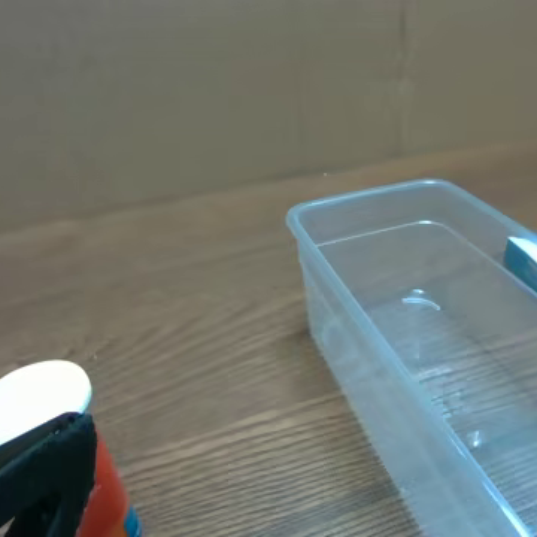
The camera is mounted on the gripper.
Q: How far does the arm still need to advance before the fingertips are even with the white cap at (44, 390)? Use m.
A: Around 0.051 metres.
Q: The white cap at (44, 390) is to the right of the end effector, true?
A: No.
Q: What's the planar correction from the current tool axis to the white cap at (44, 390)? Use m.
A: Left by 0.090 metres, down by 0.031 metres.
